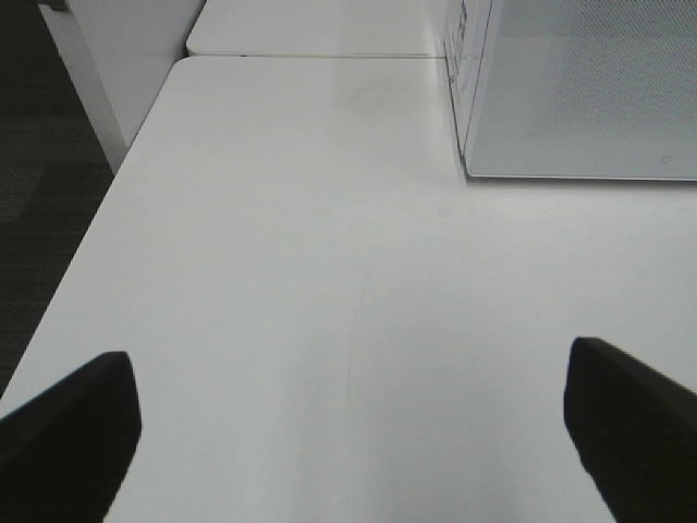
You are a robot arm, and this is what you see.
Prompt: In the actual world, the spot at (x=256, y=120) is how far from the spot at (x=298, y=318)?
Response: 0.249 m

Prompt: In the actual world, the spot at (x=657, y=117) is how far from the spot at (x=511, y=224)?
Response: 0.139 m

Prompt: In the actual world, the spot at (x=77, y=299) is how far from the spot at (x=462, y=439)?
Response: 0.304 m

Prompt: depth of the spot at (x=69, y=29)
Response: 0.464 m

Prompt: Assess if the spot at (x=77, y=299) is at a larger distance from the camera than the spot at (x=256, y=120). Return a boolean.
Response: false

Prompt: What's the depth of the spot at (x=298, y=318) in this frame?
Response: 0.406 m

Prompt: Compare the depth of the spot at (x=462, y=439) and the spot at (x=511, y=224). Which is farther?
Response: the spot at (x=511, y=224)

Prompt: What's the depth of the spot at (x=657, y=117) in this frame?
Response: 0.431 m

